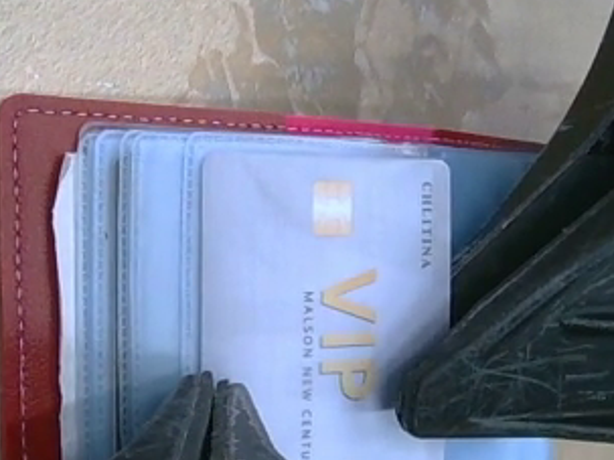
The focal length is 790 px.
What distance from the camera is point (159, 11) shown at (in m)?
0.161

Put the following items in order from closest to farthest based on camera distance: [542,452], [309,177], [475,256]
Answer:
[309,177] < [475,256] < [542,452]

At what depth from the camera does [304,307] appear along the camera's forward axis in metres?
0.152

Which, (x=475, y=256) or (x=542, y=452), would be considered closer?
(x=475, y=256)

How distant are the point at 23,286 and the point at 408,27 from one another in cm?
13.2

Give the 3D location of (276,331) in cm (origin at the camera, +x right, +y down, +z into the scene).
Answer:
(-0.6, 1.9, 15.0)

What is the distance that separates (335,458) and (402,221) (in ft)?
0.160

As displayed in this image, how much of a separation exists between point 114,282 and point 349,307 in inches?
1.81

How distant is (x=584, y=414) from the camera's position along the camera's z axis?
0.519 feet

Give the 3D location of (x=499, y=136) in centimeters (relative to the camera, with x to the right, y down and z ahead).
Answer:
(6.0, -2.9, 25.2)

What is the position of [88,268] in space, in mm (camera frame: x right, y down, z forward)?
(-39, 7, 138)

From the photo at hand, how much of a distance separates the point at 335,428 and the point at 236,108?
0.072 meters

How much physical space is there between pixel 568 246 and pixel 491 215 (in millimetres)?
30

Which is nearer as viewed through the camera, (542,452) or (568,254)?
(568,254)

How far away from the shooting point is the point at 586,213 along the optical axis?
0.157m

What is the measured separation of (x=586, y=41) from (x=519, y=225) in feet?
0.506

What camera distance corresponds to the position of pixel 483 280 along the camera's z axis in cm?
17.1

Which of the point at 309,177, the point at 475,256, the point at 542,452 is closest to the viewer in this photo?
the point at 309,177

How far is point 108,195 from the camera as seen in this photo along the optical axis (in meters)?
0.139

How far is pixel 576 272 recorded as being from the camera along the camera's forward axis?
0.150m

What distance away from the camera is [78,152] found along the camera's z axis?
140 mm

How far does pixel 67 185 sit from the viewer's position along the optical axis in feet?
0.454

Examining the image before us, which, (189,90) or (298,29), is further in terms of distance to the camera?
(298,29)
